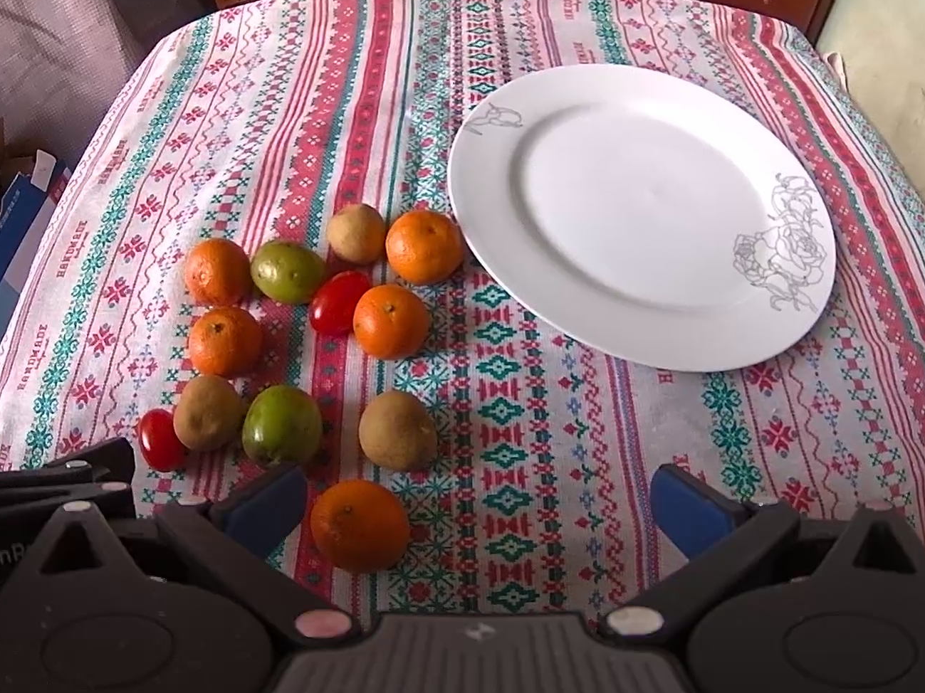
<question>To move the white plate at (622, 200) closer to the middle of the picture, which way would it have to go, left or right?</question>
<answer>Left.</answer>
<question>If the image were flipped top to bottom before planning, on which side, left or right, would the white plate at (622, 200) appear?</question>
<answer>Right.</answer>
